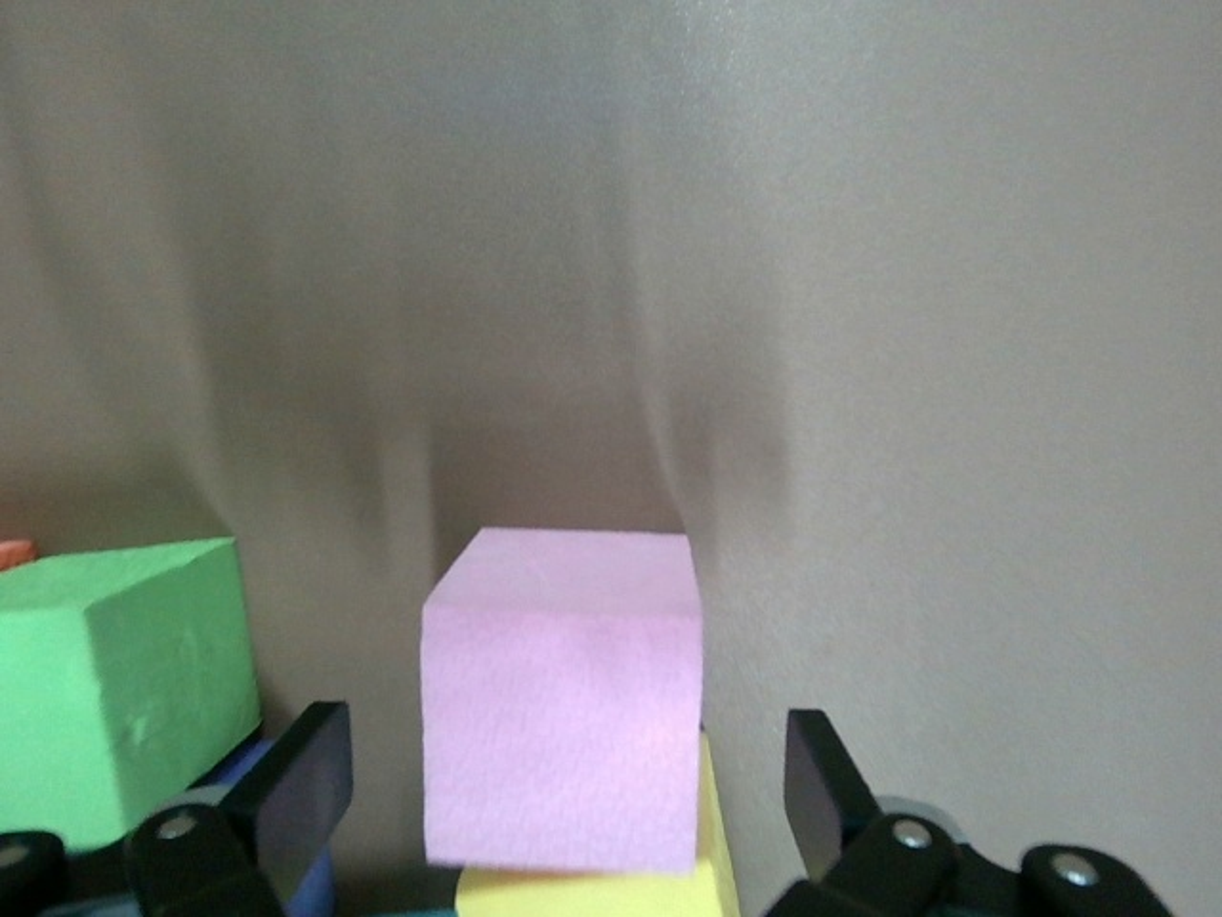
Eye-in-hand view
(1) Which side should I shove the green block @ (128,692) from, right or left, so it slides out of the frame across the more distant side edge?
Solution: left
(2) Does nudging the green block @ (128,692) toward the right edge of the picture mean closing in on the pink block @ (562,635) sideways?
Solution: yes
(3) Turn the image a quarter turn counterclockwise. Which of the yellow block @ (613,889) or the pink block @ (562,635) would then be further left?
Solution: the pink block
(4) A scanner reads this picture one horizontal line at a time, beginning with the top line. Which of the pink block @ (562,635) or the yellow block @ (613,889) does it reach first?
Solution: the pink block
